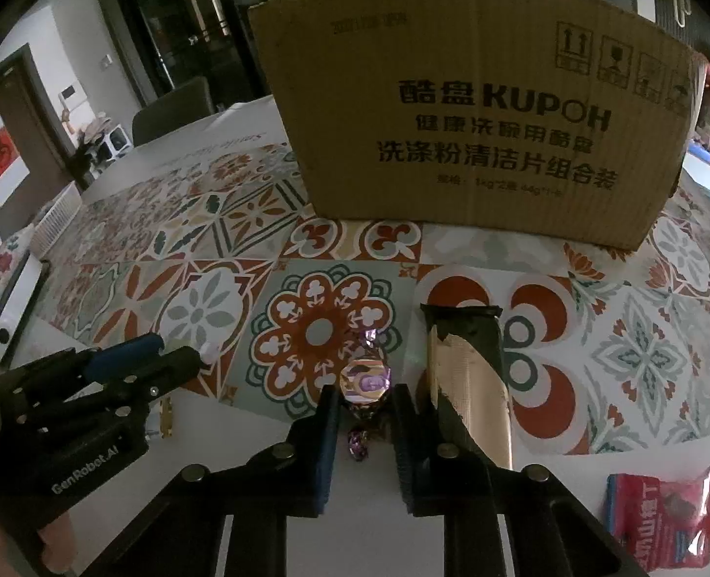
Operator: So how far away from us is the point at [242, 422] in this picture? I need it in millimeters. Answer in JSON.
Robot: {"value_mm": 129}
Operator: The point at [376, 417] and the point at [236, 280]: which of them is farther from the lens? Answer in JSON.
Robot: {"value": "point at [236, 280]"}
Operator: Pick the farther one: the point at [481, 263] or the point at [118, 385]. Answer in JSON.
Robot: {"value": "point at [481, 263]"}
